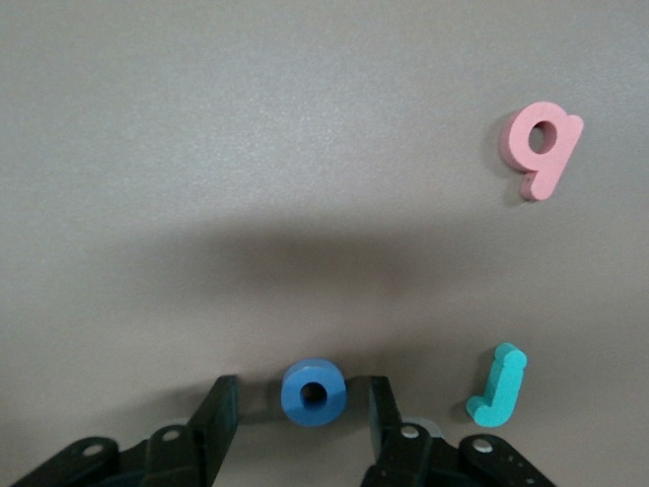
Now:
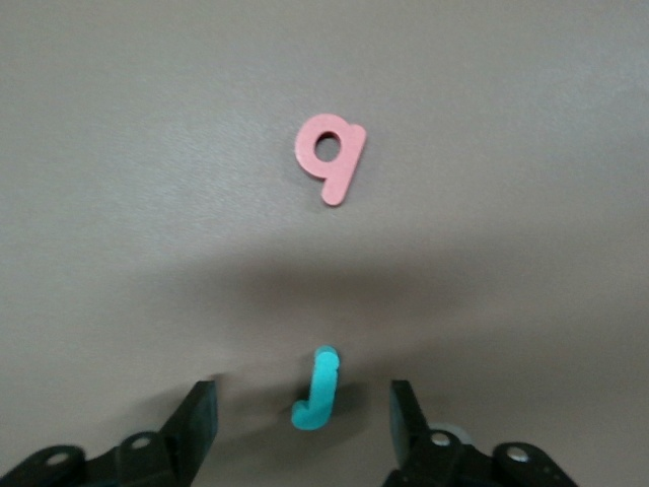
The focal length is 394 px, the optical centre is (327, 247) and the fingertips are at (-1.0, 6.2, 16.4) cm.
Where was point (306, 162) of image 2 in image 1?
[518, 152]
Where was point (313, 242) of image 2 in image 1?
[507, 238]
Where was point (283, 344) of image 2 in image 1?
[464, 339]
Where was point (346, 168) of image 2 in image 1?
[558, 162]
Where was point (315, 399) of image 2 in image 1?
[500, 397]
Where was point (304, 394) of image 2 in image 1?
[479, 391]
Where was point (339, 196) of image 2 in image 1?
[548, 191]
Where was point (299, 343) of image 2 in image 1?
[479, 339]
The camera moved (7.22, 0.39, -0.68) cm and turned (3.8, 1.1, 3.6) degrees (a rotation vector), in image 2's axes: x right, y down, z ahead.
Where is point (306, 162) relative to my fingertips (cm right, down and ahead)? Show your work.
Match in image 1: (518, 152)
Lens distortion: small
Without the rotation = (518, 152) rotated by (-3.8, -1.1, -3.6) degrees = (501, 169)
Parallax in x = 501 - 306 = 195 px
Pixels from centre = 501 - 327 = 174 px
Depth = (focal length * move right - pixels from centre * move ahead) / parallax = (394 * 7.22 - 174 * (-0.68)) / 195 = (2844.68 - (-118.32)) / 195 = 2963 / 195 = 15.2 cm
Right of the camera = (x - centre x) * depth / focal length = (306 - 327) * 15.2 / 394 = -0.8 cm
Down from the camera = (y - centre y) * depth / focal length = (162 - 247) * 15.2 / 394 = -3.3 cm
From the fingertips = (right, down, depth) - fingertips = (-0.8, -3.3, 15.2) - (-1.0, 6.2, 16.4) = (0.2, -9.5, -1.2) cm
Between the fingers? no
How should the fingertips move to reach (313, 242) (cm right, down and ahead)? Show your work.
Match in image 1: (507, 238)
Lens distortion: small
Without the rotation = (507, 238) rotated by (-3.8, -1.1, -3.6) degrees = (498, 253)
Parallax in x = 498 - 313 = 185 px
Pixels from centre = 498 - 327 = 171 px
Depth = (focal length * move right - pixels from centre * move ahead) / parallax = (394 * 7.22 - 171 * (-0.68)) / 185 = (2844.68 - (-116.28)) / 185 = 2960.96 / 185 = 16.0 cm
Right of the camera = (x - centre x) * depth / focal length = (313 - 327) * 16.0 / 394 = -0.6 cm
Down from the camera = (y - centre y) * depth / focal length = (242 - 247) * 16.0 / 394 = -0.2 cm
From the fingertips = (right, down, depth) - fingertips = (-0.6, -0.2, 16.0) - (-1.0, 6.2, 16.4) = (0.4, -6.4, -0.4) cm
Between the fingers? no
